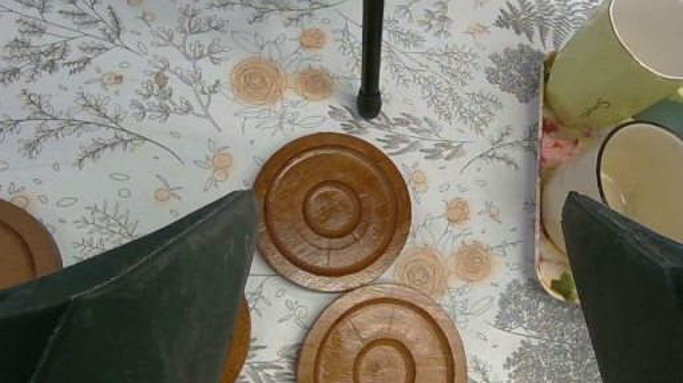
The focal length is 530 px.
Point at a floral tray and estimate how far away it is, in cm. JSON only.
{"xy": [562, 140], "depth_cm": 43.7}
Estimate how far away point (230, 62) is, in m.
0.38
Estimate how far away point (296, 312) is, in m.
0.33
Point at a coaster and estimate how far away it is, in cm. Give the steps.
Position in the image: (382, 374)
Opposite edges: (298, 370), (465, 370)
Size in the image = 465 − 298 = 167 px
Actual size ≈ 10.7 cm
Depth = focal length × actual size ÷ size in the image = 530 × 10.7 ÷ 167 = 34.0 cm
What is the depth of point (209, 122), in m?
0.36
